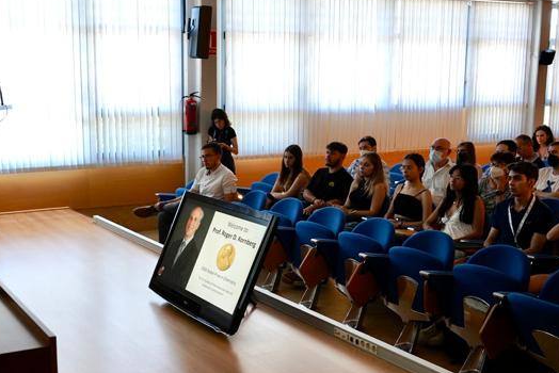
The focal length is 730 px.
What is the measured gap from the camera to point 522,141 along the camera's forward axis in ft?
31.5

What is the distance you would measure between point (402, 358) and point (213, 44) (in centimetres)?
746

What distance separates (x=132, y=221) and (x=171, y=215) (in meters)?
2.82

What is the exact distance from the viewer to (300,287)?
6.89m

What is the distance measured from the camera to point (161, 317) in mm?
5194

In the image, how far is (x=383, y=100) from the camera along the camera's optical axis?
43.9ft

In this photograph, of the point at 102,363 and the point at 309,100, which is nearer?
the point at 102,363

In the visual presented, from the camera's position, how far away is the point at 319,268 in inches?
226

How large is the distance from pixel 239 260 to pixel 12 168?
6.15m

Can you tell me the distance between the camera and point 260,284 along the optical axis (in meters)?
6.77

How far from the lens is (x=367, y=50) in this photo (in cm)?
1311

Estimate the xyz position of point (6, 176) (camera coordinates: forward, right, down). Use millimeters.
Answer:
(9981, -3862, -149)

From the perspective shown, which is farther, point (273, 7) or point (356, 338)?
point (273, 7)

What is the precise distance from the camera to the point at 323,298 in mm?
6609

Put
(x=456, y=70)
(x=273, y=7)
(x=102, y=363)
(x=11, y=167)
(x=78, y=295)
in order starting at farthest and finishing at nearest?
1. (x=456, y=70)
2. (x=273, y=7)
3. (x=11, y=167)
4. (x=78, y=295)
5. (x=102, y=363)

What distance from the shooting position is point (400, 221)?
695 cm

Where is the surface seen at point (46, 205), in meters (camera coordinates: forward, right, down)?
(10.33, -3.41, 0.27)

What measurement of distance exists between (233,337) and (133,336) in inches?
26.5

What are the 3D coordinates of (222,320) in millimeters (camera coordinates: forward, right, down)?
(4768, -380, 889)

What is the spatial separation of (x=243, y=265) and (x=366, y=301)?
1007mm

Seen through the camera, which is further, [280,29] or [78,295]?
[280,29]

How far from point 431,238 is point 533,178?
4.12 feet

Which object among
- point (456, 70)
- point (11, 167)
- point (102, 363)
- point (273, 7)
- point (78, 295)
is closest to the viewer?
point (102, 363)
